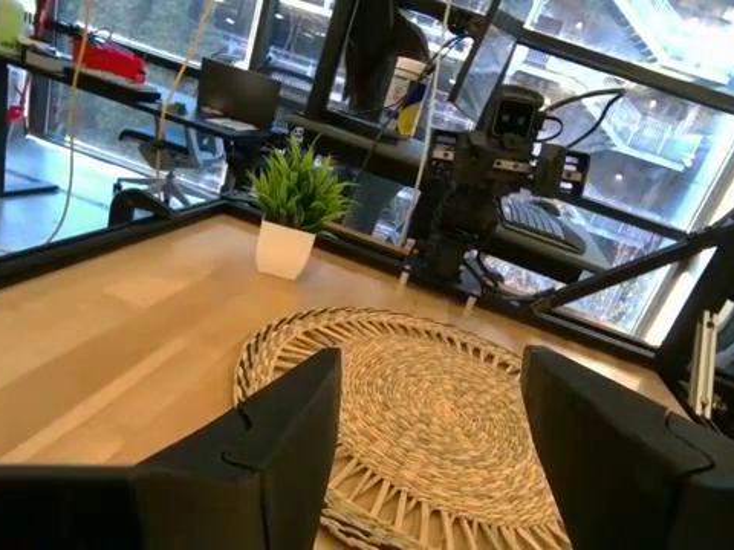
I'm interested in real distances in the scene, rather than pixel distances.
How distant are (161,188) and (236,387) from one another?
3.28 m

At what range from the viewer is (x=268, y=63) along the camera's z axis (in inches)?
137.24

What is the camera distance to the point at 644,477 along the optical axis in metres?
0.06

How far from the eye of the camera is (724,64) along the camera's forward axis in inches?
125.04

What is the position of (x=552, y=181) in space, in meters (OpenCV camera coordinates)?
(0.218, -0.110, 0.579)

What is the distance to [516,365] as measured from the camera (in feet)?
1.89

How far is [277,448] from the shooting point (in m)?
0.06

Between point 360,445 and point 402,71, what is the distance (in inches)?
49.46

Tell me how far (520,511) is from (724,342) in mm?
2012

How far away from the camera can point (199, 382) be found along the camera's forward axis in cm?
40.0

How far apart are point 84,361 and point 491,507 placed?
1.068 feet

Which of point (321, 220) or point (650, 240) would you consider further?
point (650, 240)

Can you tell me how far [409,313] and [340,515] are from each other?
32.2cm

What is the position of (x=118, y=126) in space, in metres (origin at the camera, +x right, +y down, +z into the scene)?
(-1.730, -1.038, 3.462)

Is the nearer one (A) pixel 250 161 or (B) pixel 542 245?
(B) pixel 542 245

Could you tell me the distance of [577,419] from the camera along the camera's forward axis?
79mm

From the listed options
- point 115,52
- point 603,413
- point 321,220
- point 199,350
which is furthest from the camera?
point 115,52

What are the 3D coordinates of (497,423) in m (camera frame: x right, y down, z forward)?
(0.123, 0.140, 0.460)

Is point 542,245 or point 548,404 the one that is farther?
point 542,245

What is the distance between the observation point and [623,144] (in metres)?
3.43

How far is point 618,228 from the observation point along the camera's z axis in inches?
141.91

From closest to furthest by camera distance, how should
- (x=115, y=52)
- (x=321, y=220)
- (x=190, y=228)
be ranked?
1. (x=321, y=220)
2. (x=190, y=228)
3. (x=115, y=52)

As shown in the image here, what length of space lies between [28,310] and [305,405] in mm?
434
